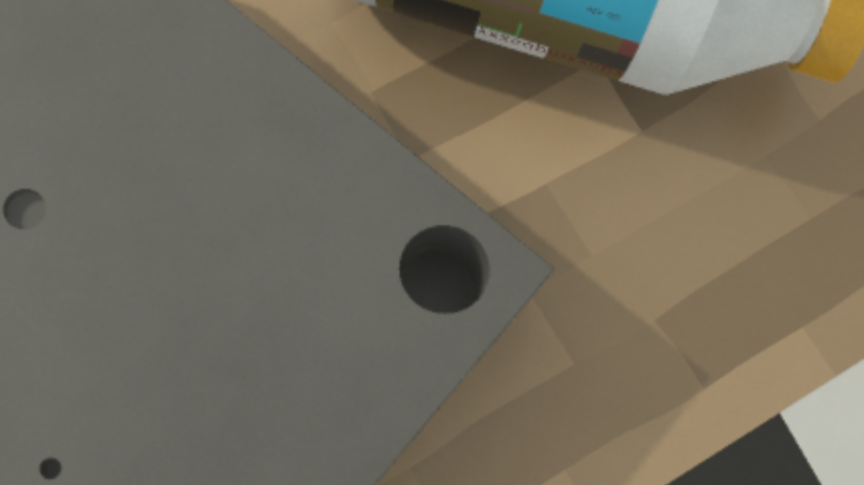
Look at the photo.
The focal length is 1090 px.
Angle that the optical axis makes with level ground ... 74 deg
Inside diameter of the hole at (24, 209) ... 0.01 m
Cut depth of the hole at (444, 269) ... 0.03 m
